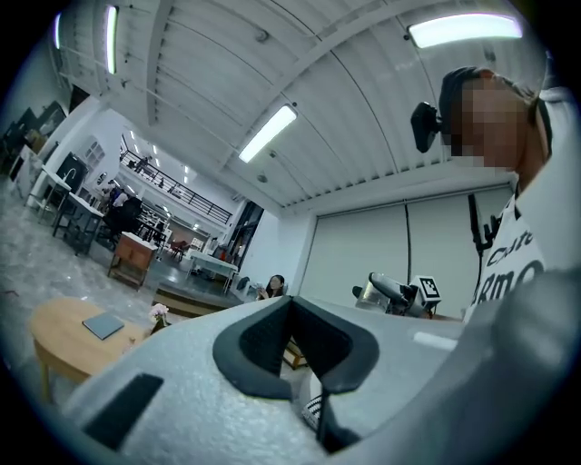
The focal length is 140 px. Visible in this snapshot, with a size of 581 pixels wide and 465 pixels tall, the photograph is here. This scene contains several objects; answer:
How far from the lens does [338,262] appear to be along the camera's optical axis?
2.190 metres

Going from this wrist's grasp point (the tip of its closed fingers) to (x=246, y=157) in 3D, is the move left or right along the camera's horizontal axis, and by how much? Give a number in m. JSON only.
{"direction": "left", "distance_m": 0.673}

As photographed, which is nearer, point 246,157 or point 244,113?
point 244,113

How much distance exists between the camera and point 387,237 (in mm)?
1778

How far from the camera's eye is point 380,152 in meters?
1.517

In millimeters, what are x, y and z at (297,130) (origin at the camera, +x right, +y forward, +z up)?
(99, 1624, 1322)

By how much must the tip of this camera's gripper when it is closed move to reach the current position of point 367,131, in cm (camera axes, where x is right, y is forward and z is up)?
(93.9, 123.2, 124.0)

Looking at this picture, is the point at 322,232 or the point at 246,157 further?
the point at 322,232

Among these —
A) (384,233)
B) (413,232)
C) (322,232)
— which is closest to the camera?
(413,232)

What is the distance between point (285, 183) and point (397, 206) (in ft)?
6.928

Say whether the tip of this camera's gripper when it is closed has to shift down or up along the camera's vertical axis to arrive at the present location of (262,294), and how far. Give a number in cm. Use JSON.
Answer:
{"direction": "down", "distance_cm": 73.5}

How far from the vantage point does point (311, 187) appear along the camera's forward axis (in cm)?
265.3

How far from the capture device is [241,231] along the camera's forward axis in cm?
605.5

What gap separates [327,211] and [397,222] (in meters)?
1.326

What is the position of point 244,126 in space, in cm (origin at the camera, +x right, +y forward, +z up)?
(-64.2, 163.1, 143.6)

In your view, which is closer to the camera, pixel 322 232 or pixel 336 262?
pixel 336 262

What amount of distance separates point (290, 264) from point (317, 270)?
21.18 inches

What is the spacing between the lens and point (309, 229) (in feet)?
9.267

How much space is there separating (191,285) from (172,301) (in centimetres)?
80.7

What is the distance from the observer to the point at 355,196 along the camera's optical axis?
2201 millimetres

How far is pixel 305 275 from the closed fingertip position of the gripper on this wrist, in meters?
2.592

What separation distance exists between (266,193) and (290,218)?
87.2cm

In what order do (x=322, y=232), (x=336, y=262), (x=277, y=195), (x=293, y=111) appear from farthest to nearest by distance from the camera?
(x=277, y=195) > (x=322, y=232) > (x=336, y=262) > (x=293, y=111)

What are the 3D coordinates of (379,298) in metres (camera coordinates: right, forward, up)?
(0.182, 0.233, -0.145)

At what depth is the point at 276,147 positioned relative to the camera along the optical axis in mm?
1990

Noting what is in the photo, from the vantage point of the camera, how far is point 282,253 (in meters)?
2.984

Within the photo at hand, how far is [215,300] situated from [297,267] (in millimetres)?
1770
